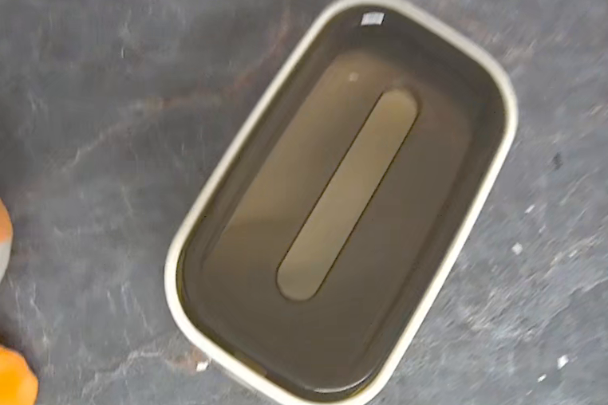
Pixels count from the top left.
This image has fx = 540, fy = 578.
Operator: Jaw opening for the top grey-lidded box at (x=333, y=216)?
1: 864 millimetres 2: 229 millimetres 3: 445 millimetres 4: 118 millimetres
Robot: 4
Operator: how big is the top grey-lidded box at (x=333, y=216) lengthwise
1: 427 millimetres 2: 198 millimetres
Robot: 2
